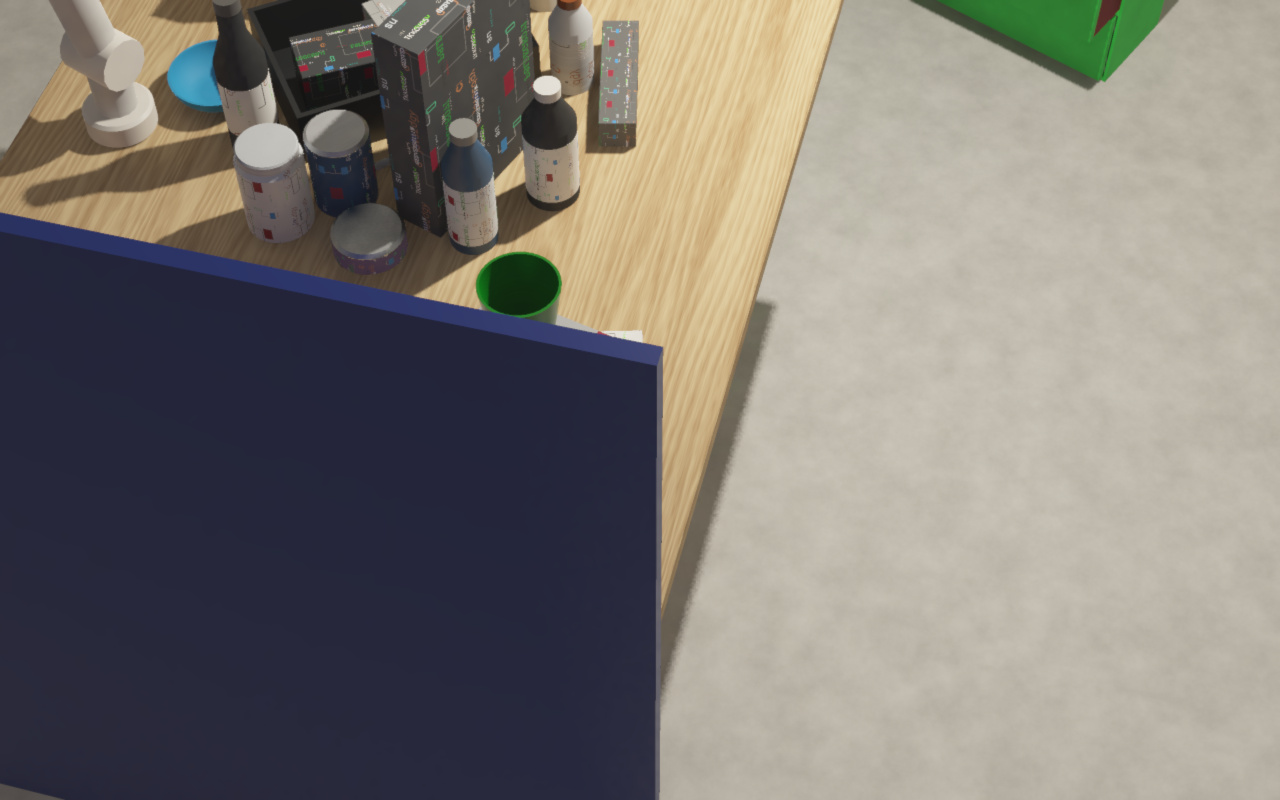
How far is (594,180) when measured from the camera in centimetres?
238.8

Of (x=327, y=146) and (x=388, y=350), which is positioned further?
(x=327, y=146)

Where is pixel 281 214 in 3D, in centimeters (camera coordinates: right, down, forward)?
(-40.2, -20.8, 228.8)

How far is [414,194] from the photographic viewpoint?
2301mm

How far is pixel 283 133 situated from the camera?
7.421ft

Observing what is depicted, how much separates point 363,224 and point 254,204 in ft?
0.403

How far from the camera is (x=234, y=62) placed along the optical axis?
228.8 centimetres

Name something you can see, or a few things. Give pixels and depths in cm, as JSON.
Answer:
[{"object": "bottle", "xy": [469, 191], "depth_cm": 223.5}]

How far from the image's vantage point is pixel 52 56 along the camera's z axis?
3.570 meters

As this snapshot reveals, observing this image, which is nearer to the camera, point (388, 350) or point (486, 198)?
point (388, 350)

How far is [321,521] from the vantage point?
1.958 metres

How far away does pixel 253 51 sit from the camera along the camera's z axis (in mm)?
2295

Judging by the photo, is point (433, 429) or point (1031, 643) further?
point (1031, 643)

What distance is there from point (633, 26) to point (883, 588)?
2.997 feet

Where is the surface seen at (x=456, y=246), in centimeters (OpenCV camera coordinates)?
(-20.9, -17.5, 231.9)

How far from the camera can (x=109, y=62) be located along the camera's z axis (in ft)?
7.601

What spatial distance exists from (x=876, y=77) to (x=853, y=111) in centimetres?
9.3

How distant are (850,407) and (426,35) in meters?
1.189
